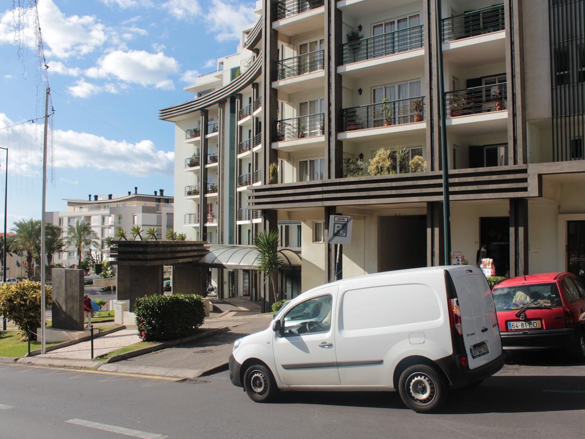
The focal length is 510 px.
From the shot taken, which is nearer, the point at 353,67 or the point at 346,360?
the point at 346,360

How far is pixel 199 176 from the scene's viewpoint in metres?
45.1

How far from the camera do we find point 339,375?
7.01 metres

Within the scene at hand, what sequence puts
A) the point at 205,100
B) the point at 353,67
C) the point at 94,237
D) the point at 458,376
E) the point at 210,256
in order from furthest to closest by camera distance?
the point at 94,237
the point at 205,100
the point at 210,256
the point at 353,67
the point at 458,376

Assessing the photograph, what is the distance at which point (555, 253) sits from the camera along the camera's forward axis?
17.7 meters

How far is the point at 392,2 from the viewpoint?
20.5 meters

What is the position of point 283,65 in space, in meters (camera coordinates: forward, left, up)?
(23.05, 0.42, 7.02)

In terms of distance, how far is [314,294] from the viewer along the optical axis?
745cm

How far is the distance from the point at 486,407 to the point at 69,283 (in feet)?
51.9

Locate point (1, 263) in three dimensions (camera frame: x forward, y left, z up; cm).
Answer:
(7708, 4391, -668)

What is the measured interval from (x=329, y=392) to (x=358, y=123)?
48.3ft

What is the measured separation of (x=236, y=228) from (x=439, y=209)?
24165 mm

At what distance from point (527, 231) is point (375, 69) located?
8.81 meters

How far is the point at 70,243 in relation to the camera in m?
71.2

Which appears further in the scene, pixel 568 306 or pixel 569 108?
pixel 569 108

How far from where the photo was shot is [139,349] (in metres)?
13.5

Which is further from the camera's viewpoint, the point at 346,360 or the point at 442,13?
the point at 442,13

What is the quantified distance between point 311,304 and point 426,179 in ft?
37.1

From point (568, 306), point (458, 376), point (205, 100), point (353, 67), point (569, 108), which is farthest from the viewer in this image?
point (205, 100)

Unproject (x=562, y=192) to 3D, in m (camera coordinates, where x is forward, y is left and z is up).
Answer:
(17.78, -9.54, 0.95)

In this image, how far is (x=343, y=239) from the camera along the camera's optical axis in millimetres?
12252

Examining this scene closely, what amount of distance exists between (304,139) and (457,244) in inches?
302

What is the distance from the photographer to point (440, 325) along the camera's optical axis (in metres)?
6.29
